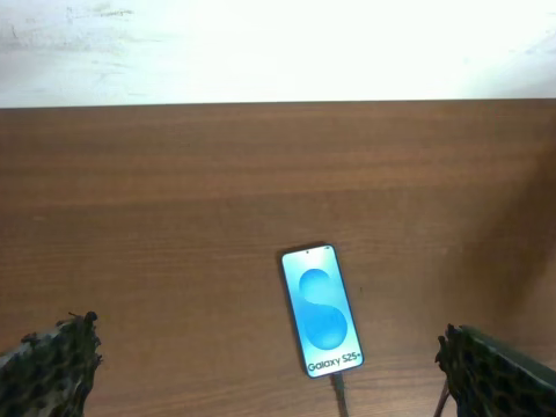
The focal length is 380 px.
Query: the phone at [319, 301], width
Use mm. No need to be exact. Just the number.
Result: 76
Query: Compute the depth of the phone at [319, 301] in camera coordinates. Use mm. No need to be exact. Just the number.
Result: 487
